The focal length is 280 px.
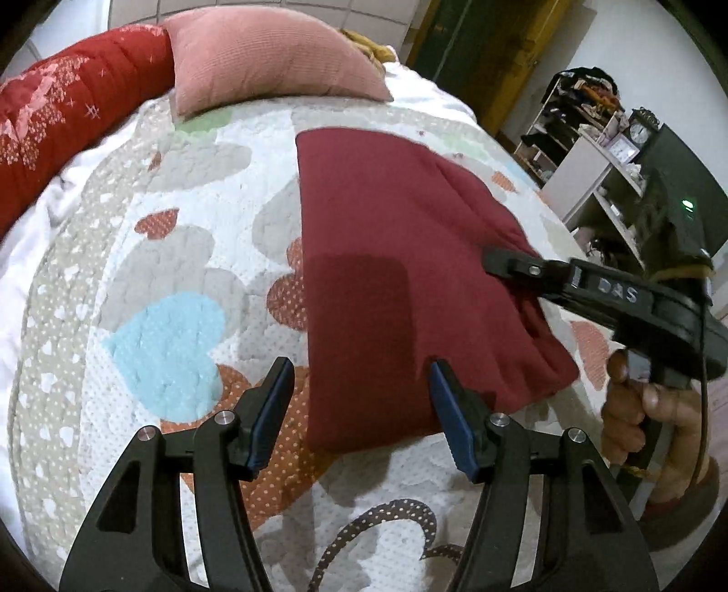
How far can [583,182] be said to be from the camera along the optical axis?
1.095 metres

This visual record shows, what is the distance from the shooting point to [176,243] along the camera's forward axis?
0.189m

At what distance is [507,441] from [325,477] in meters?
0.107

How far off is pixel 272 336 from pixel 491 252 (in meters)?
0.153

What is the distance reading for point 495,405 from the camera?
0.128 meters

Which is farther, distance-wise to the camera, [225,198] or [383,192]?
[225,198]

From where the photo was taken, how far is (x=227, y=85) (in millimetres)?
266

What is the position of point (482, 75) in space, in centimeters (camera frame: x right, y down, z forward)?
(121.6, -220.9, 193.4)

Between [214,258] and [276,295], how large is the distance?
5.9 cm

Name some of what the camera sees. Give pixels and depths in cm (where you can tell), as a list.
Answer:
- pink pillow (269, 59)
- heart-patterned quilt (173, 283): 17.1 cm
- red quilted cushion (68, 109)
- dark red garment (410, 273): 15.4 cm

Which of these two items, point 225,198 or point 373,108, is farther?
point 373,108

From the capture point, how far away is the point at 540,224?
0.351 m

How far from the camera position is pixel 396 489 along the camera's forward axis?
135 mm

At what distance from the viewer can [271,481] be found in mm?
122

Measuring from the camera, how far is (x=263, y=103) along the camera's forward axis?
0.323m

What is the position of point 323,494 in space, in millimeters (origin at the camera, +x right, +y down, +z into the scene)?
(-20, 107, 125)

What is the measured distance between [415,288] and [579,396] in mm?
223

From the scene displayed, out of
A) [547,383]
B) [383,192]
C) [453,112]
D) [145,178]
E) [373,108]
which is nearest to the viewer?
[547,383]
